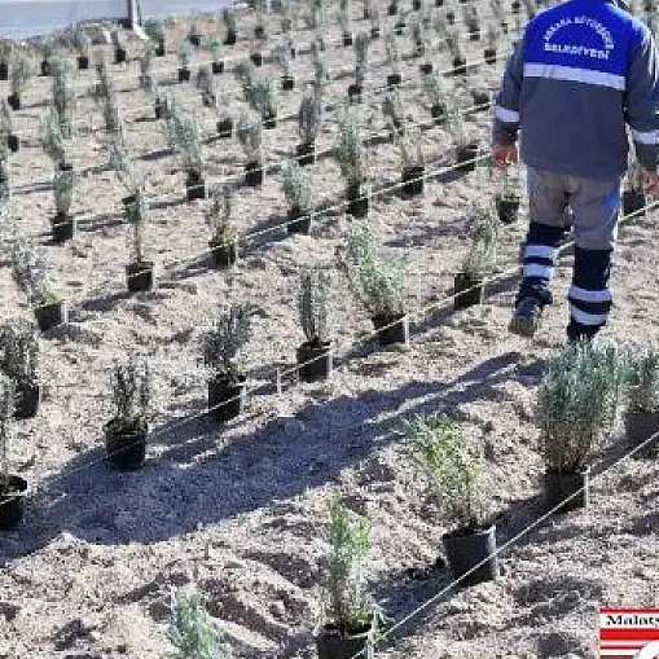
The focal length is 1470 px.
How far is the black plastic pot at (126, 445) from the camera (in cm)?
597.3
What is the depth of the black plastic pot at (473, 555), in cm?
487.1
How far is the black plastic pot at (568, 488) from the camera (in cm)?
540.6
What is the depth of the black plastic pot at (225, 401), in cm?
636.7
